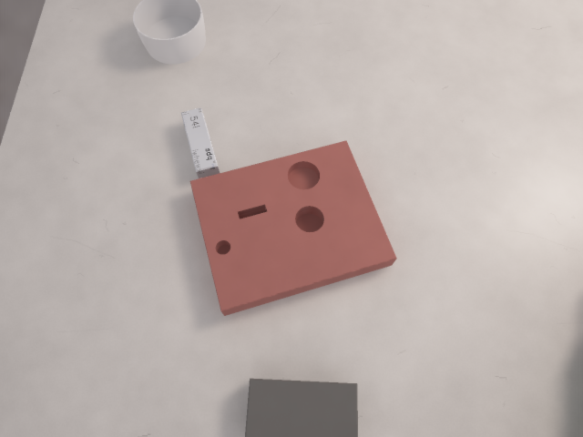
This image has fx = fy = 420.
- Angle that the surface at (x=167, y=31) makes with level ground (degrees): 0
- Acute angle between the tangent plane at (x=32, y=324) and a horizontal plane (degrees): 0
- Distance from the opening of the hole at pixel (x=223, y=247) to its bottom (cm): 1
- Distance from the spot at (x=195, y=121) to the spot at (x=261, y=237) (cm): 12
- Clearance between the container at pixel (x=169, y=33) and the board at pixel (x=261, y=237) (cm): 13
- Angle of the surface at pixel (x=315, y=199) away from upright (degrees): 90
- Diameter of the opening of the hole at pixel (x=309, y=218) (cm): 2
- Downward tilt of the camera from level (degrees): 66
